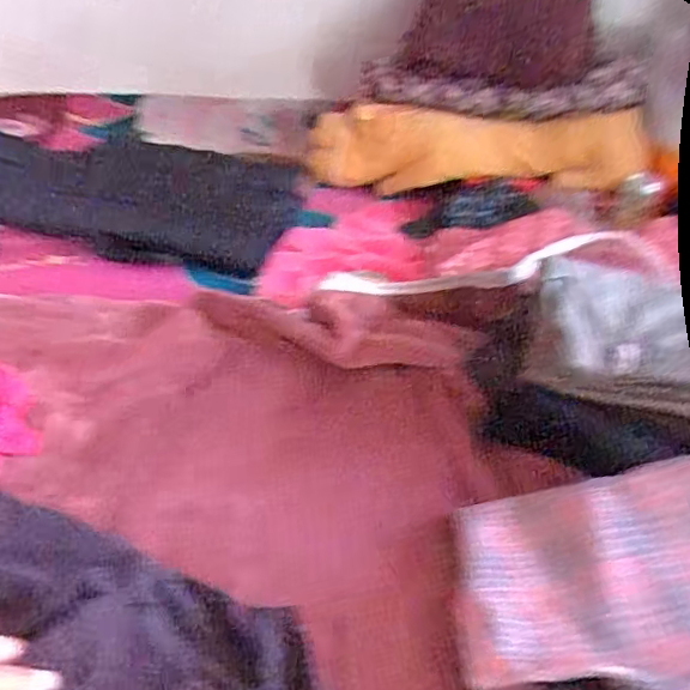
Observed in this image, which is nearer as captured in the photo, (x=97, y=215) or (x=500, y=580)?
(x=500, y=580)

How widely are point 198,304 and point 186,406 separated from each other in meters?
0.17

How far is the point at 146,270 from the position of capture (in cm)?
106.3

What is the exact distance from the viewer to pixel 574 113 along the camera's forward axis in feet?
4.25

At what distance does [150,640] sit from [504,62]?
1.14 metres

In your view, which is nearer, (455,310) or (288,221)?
(455,310)

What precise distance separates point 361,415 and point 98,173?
0.70m

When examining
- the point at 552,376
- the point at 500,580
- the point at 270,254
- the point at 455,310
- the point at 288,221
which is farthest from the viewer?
the point at 288,221

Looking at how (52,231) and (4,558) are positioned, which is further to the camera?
(52,231)

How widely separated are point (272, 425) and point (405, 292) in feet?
0.93

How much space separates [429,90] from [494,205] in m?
0.27

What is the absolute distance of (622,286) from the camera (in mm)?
760

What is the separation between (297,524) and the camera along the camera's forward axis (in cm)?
64.5

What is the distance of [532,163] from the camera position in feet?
4.39

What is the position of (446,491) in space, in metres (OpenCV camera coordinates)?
(0.104, 0.150, 0.683)

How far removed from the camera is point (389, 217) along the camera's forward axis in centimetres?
124.9

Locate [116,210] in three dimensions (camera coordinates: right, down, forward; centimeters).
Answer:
(-39.2, -23.1, 114.5)

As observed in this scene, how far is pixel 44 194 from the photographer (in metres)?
1.14

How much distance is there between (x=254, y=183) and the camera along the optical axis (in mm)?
1237

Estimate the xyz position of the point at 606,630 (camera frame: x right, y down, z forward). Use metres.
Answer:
(0.202, 0.220, 0.514)

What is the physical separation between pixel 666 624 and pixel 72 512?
1.707ft

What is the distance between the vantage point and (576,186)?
1.26 meters

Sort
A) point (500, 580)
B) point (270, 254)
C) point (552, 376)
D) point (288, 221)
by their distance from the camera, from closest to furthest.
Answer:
point (500, 580)
point (552, 376)
point (270, 254)
point (288, 221)
